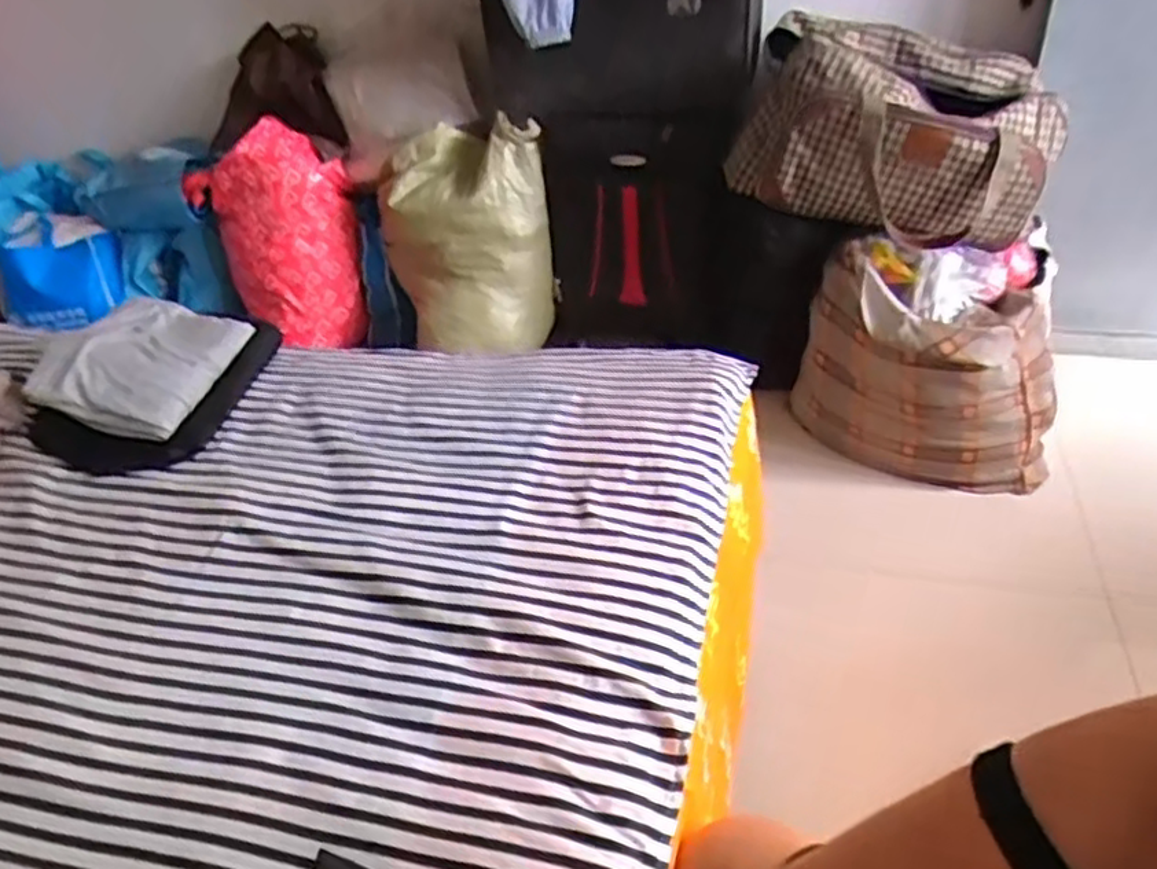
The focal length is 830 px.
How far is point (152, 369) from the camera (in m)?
0.968
